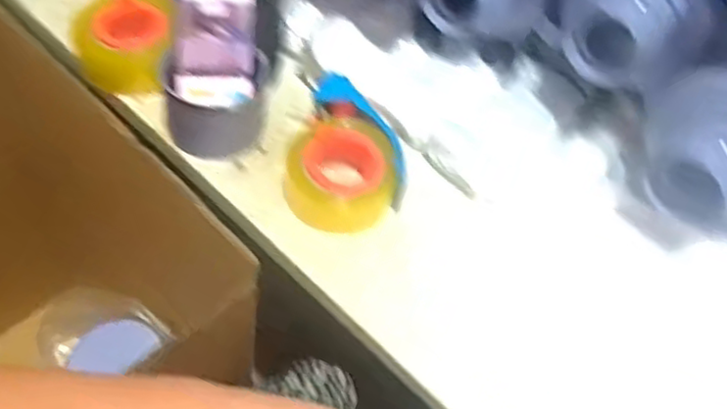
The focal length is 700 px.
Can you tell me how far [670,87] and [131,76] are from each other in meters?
0.568

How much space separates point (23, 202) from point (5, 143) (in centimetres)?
9.4

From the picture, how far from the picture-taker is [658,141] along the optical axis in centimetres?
67.1

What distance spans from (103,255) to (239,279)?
0.601m

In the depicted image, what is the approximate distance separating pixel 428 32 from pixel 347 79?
139 millimetres

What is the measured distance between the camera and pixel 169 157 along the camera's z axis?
28.23 inches

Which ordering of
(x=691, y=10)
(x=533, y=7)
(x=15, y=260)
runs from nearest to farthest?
(x=691, y=10) < (x=533, y=7) < (x=15, y=260)

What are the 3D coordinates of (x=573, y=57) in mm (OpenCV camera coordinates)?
(210, -148, 701)

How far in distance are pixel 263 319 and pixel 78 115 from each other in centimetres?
42.0

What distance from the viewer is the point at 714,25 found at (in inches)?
26.12

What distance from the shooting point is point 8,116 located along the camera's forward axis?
91.8cm

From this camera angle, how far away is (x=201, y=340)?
52.2cm

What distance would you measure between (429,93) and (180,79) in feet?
0.894

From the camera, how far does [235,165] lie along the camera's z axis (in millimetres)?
731

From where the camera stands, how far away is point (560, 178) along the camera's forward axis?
0.759 metres

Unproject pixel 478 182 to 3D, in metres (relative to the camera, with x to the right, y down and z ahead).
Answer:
(0.120, -0.023, 0.738)

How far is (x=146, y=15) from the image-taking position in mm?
776

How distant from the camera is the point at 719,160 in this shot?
631 millimetres

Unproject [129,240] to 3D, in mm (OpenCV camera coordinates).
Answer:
(-365, 56, 1089)

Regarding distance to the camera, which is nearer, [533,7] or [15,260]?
[533,7]

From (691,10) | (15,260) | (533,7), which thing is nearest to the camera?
(691,10)

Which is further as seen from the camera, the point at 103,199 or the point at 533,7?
the point at 103,199
